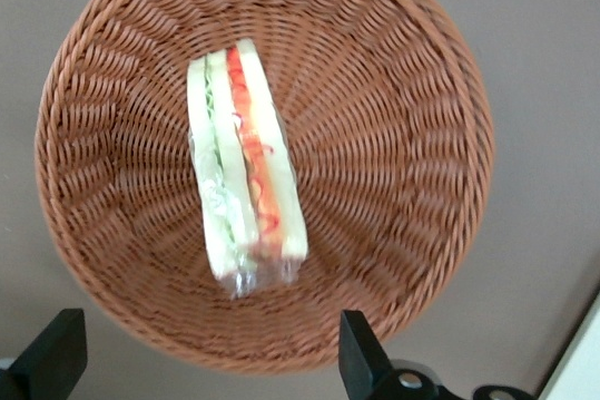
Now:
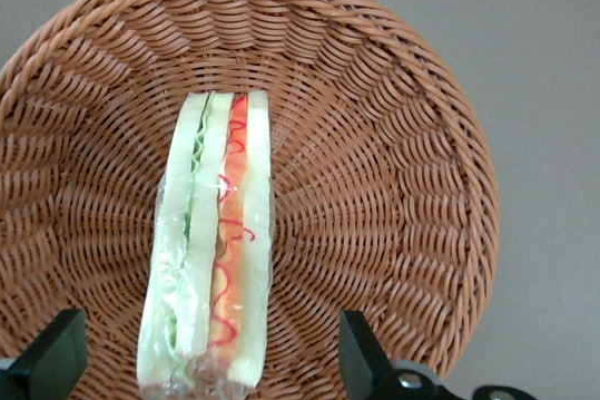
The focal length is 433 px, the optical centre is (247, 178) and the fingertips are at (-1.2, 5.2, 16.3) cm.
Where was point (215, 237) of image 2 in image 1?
[242, 160]
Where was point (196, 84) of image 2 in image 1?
[193, 52]
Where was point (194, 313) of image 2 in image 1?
[241, 215]
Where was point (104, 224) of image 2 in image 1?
[158, 192]
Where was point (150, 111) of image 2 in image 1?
[165, 88]
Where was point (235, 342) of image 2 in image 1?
[280, 226]
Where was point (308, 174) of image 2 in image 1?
[312, 96]
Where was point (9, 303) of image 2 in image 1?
[107, 273]
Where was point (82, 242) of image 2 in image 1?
[147, 212]
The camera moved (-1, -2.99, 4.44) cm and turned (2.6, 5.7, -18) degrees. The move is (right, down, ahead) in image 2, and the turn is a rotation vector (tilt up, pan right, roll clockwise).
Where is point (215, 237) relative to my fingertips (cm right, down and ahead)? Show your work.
Match in image 1: (242, 160)
Lens distortion: small
With the camera's turn undone = (242, 160) rotated by (-2.6, -5.7, 18) degrees = (202, 172)
Parallax in y = 172 − 237 = -65 px
Pixels from centre = 172 − 178 = -6 px
Depth = (focal length × move down − pixels from centre × move ahead) ÷ parallax = (433 × (-2.99) − (-6) × 4.44) ÷ (-65) = (-1294.67 − (-26.64)) ÷ (-65) = -1268.03 ÷ (-65) = 19.5 cm
Right of the camera = (x − centre x) × depth ÷ focal length = (215 − 247) × 19.5 ÷ 433 = -1.4 cm
Down from the camera = (y − centre y) × depth ÷ focal length = (237 − 178) × 19.5 ÷ 433 = 2.7 cm
From the fingertips = (right, down, depth) − fingertips = (-1.4, 2.7, 19.5) − (-1.2, 5.2, 16.3) = (-0.2, -2.5, 3.2) cm
Between the fingers? no
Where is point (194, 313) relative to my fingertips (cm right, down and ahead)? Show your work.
Match in image 1: (241, 215)
Lens distortion: small
With the camera's turn undone = (241, 215) rotated by (-2.6, -5.7, 18) degrees = (184, 224)
Parallax in y = 224 − 313 = -89 px
Pixels from centre = 224 − 178 = 46 px
Depth = (focal length × move down − pixels from centre × move ahead) ÷ parallax = (433 × (-2.99) − 46 × 4.44) ÷ (-89) = (-1294.67 − 204.24) ÷ (-89) = -1498.91 ÷ (-89) = 16.8 cm
Right of the camera = (x − centre x) × depth ÷ focal length = (194 − 247) × 16.8 ÷ 433 = -2.1 cm
Down from the camera = (y − centre y) × depth ÷ focal length = (313 − 178) × 16.8 ÷ 433 = 5.2 cm
From the fingertips = (right, down, depth) − fingertips = (-2.1, 5.2, 16.8) − (-1.2, 5.2, 16.3) = (-0.9, 0.0, 0.5) cm
Between the fingers? yes
